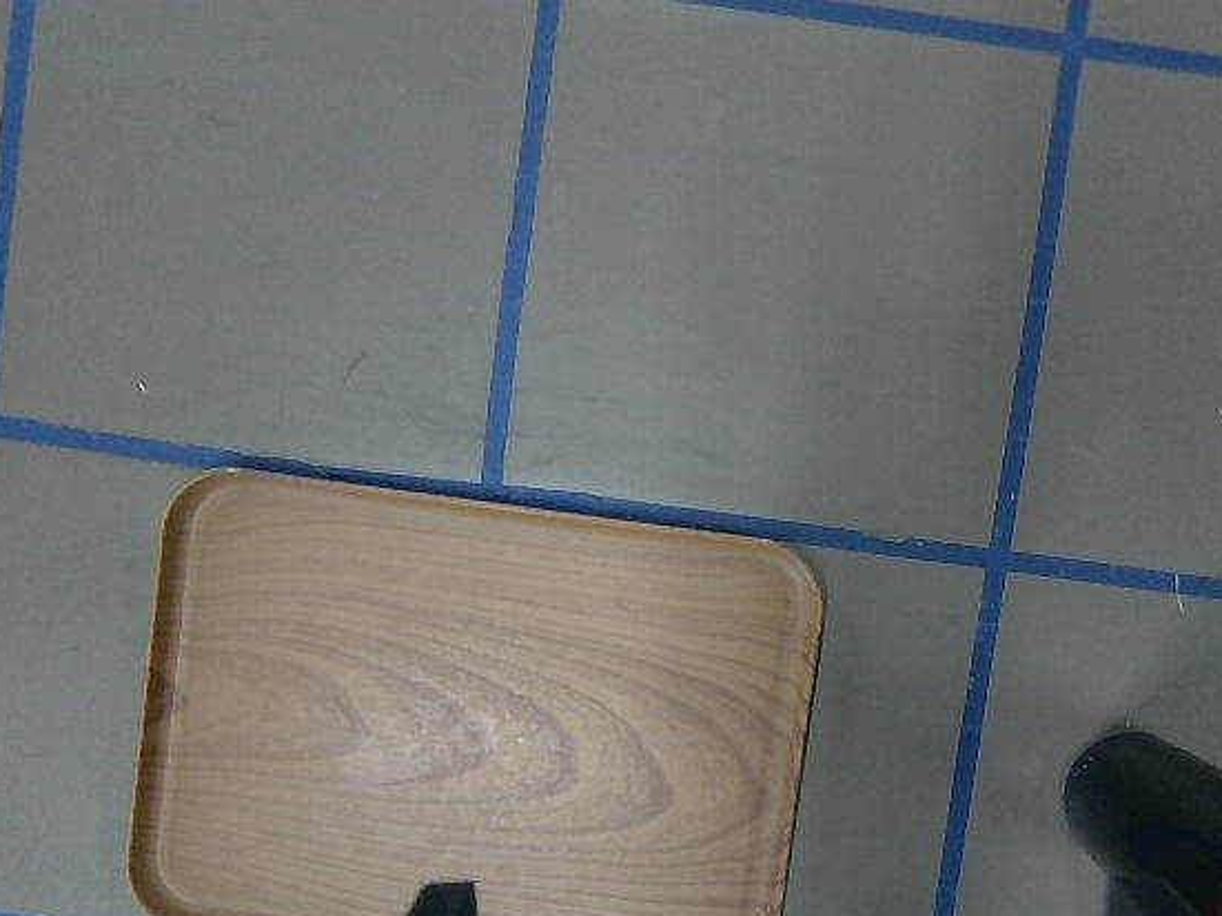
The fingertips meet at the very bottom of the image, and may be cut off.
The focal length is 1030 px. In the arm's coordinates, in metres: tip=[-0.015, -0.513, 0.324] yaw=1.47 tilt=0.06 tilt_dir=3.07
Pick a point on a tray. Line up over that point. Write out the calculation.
Tray: at (411, 688)
Spot straight below the gripper: (733, 623)
Error right in the picture ≈ -0.154 m
Error up in the picture ≈ -0.030 m
Picture right, in the arm's axes = (cos(yaw), sin(yaw)) = (cos(1.47), sin(1.47)) = (0.101, 0.995)
Picture up, in the arm's axes = (-sin(yaw), cos(yaw)) = (-0.995, 0.101)
Move = error right · picture right + error up · picture up = -0.154 · (0.101, 0.995) + (-0.030) · (-0.995, 0.101) = (0.014, -0.156) m
New position = tip + move = (-0.015, -0.513) + (0.014, -0.156) = (-0.001, -0.669) m
Distance to move = √(0.014² + (-0.156)²) = 0.157 m
Lined up already (within 0.02 m)? 0.157 ≥ 0.02, so no
